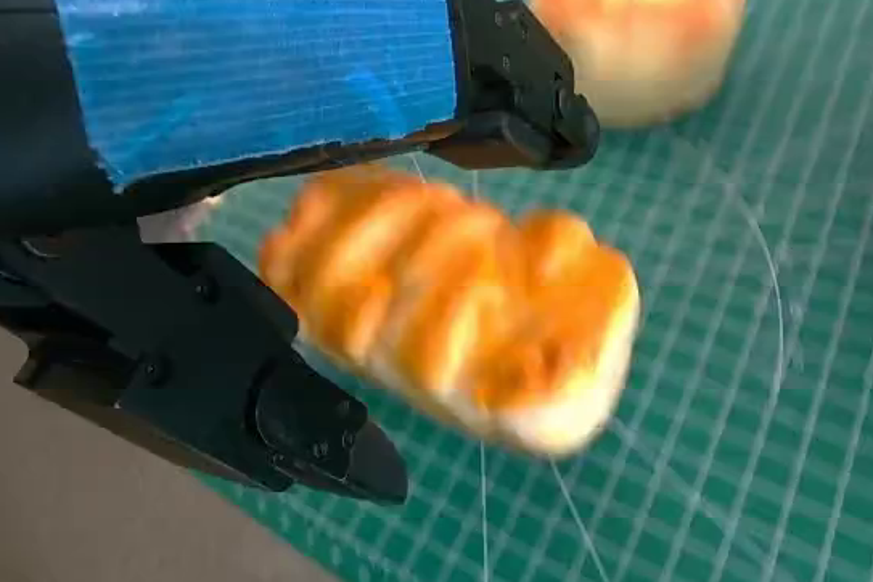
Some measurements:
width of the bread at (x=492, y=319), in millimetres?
56
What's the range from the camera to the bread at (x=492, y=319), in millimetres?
150
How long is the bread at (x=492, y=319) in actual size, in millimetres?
104
